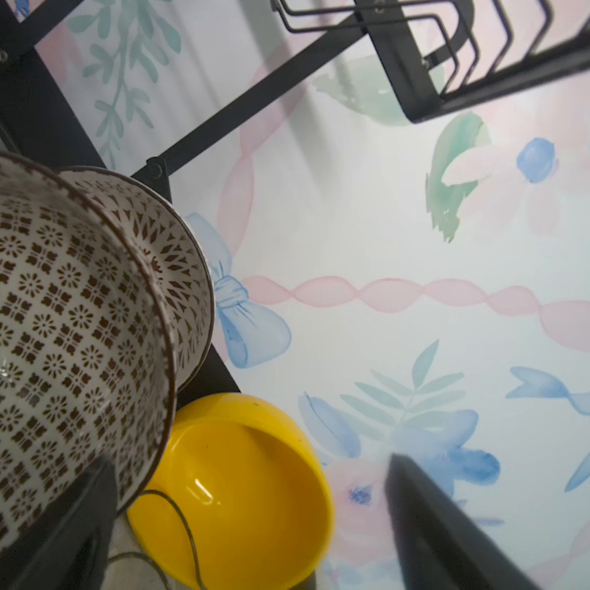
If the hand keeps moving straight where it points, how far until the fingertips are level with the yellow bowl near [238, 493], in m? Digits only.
0.077
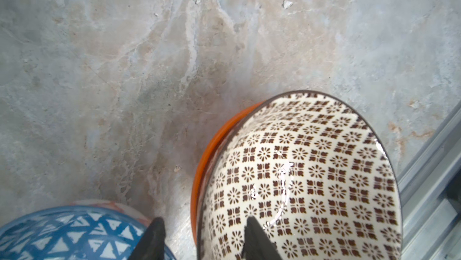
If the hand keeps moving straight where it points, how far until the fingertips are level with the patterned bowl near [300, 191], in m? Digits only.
0.048
